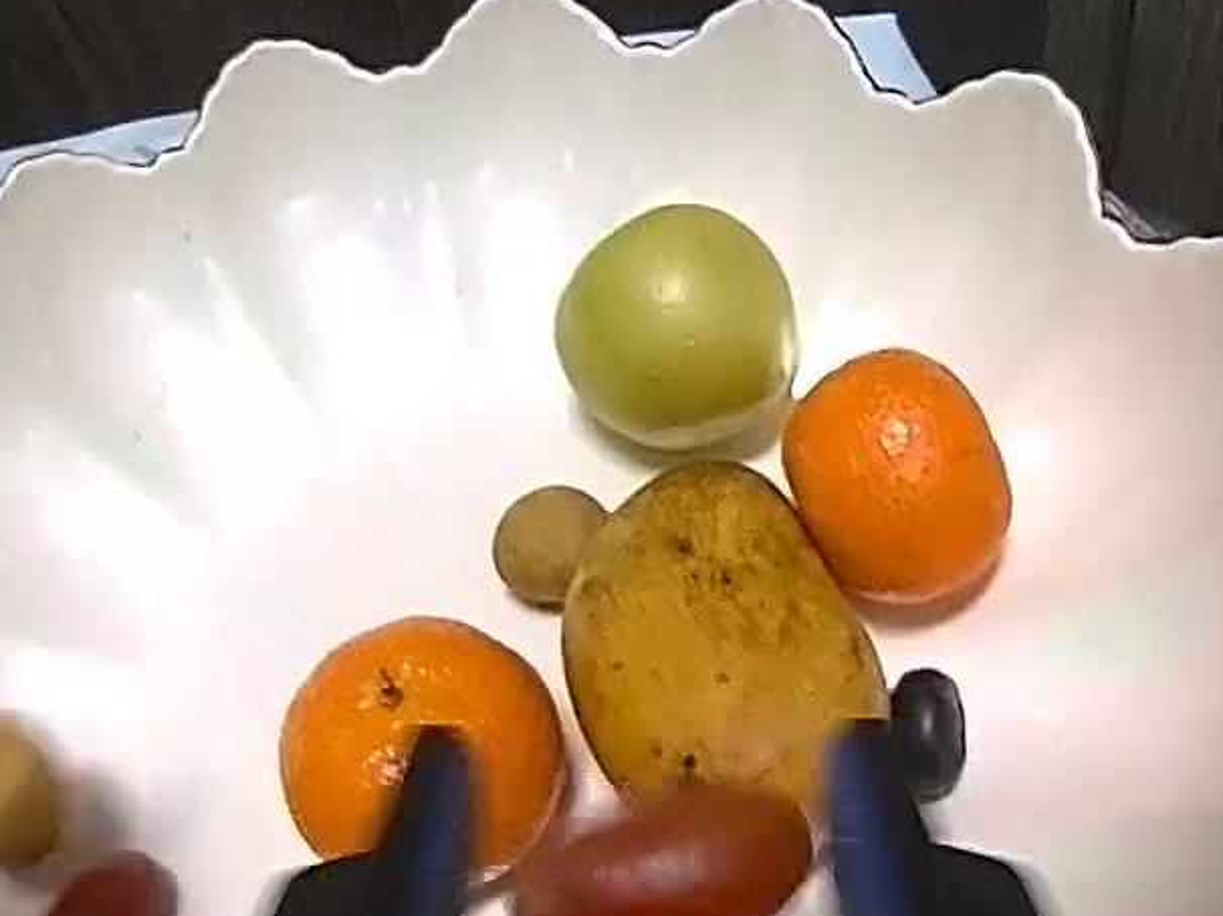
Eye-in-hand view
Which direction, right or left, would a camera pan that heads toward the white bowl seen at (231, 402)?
left
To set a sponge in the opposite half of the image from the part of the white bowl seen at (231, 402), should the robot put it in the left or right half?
right
